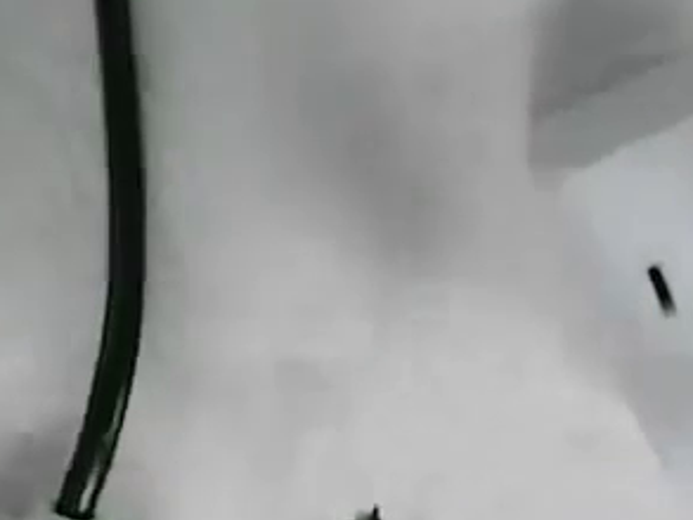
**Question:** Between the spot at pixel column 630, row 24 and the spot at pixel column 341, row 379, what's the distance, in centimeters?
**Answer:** 6.5 centimeters.

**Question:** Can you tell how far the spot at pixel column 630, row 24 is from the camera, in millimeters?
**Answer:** 143 millimeters.

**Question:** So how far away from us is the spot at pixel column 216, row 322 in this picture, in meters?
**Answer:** 0.159 meters.

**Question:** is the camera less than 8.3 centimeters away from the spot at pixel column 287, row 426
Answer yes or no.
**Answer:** No.

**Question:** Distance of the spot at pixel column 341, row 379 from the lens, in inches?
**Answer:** 6.3 inches.

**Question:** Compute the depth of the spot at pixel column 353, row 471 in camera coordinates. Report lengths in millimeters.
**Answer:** 164 millimeters.

